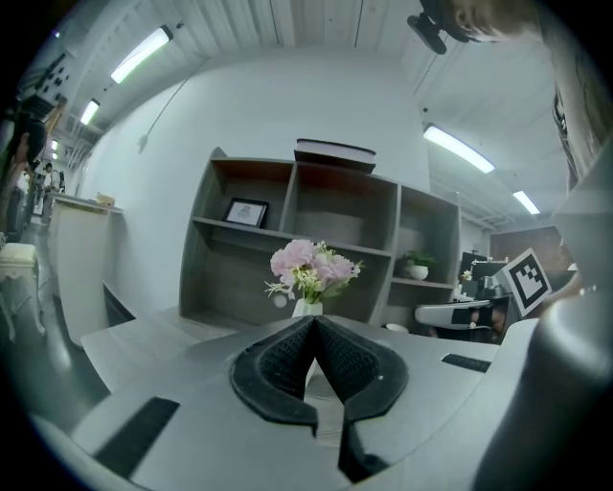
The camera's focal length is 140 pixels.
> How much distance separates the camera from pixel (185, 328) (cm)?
32.2 cm
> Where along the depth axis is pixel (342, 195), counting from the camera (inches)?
19.7 in
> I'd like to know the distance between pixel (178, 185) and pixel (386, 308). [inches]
42.5 in
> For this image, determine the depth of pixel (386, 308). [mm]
473 mm
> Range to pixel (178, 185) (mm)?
549 mm
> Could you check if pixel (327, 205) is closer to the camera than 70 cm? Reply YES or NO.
YES
